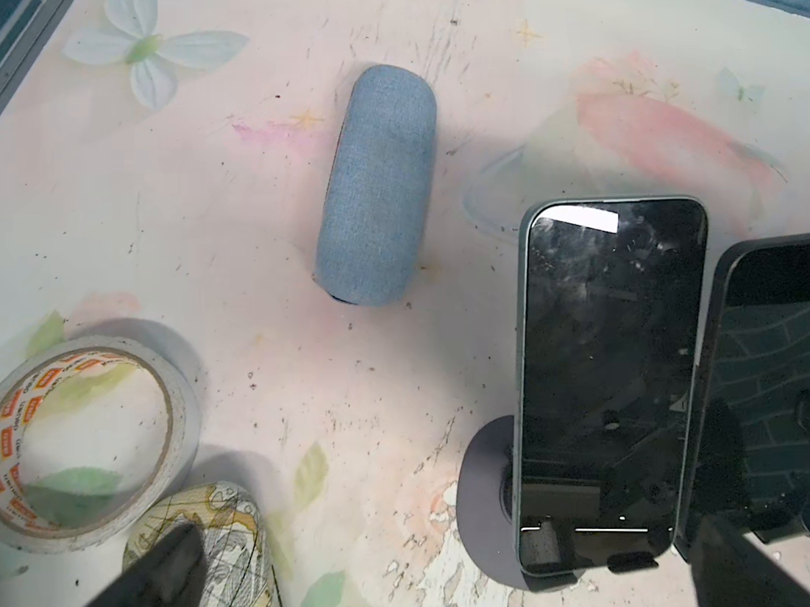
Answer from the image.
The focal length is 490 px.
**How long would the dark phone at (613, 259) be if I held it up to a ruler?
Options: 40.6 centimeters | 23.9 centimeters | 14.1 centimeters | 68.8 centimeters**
14.1 centimeters

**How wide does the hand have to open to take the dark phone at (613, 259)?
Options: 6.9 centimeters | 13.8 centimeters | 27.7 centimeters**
6.9 centimeters

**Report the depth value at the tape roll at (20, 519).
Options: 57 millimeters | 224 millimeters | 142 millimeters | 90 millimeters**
224 millimeters

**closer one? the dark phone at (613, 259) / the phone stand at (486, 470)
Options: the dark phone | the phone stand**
the dark phone

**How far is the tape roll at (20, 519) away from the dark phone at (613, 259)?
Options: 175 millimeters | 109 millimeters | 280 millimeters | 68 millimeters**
280 millimeters

